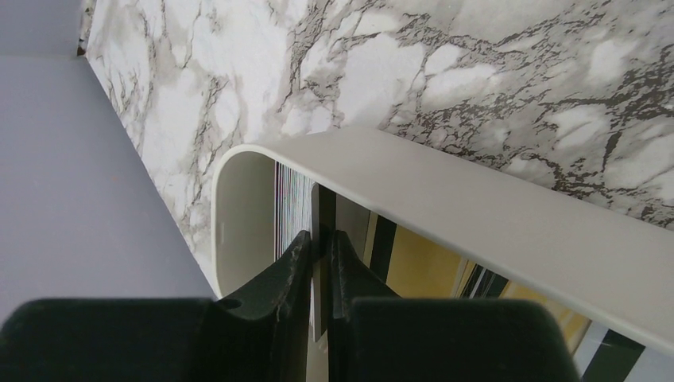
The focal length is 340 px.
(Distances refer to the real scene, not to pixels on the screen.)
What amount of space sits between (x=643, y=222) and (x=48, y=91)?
513 millimetres

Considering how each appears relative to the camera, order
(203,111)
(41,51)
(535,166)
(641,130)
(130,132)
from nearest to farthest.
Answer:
(641,130) → (535,166) → (203,111) → (130,132) → (41,51)

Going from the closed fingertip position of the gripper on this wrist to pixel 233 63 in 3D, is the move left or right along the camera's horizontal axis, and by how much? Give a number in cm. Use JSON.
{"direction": "left", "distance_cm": 6.6}

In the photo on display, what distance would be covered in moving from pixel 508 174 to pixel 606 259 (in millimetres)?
60

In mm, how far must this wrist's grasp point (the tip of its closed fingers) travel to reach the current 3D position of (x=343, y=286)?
65

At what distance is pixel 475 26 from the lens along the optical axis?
14.3cm

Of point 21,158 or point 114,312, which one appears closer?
point 114,312

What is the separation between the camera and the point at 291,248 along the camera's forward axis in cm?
11.6

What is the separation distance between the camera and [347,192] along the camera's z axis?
110 millimetres

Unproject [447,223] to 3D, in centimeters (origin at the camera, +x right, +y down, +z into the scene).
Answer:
(3.2, 0.8, 10.1)

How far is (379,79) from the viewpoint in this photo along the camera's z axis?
17.5 centimetres

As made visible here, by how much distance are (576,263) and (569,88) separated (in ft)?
0.24

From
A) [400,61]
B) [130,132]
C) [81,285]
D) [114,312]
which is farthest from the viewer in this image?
[130,132]

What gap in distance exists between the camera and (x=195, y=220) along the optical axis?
1.058ft

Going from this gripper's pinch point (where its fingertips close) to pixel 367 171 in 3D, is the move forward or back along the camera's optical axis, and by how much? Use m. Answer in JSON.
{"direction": "back", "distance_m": 0.022}

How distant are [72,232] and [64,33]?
0.22 m

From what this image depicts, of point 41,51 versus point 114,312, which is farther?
point 41,51

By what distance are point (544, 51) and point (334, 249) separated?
0.362ft

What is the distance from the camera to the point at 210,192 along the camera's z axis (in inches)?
11.67

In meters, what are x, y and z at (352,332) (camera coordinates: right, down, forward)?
(0.001, 0.013, 0.032)

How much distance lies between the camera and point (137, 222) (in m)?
0.37

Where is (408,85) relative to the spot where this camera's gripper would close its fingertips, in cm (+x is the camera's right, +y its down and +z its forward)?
(4.0, -7.2, 1.8)

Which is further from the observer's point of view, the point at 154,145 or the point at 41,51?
the point at 41,51

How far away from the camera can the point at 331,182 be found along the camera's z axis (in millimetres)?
114

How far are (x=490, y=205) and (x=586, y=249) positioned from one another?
30 millimetres

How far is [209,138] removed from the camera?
0.27 m

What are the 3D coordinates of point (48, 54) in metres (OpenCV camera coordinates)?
(-0.330, -0.159, 0.385)
